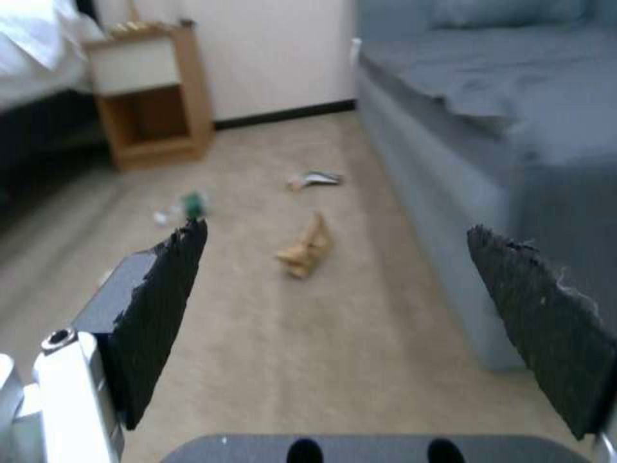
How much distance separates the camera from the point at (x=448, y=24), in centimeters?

The depth is 139.9 centimeters.

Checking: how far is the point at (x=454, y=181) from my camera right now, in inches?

About 21.4 inches.

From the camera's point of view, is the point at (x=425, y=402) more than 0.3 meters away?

yes

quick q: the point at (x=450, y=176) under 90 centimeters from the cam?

yes

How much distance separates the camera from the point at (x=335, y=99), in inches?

71.8 inches or so.

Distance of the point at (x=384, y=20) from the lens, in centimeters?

The camera is 150.3 centimeters from the point at (x=384, y=20).

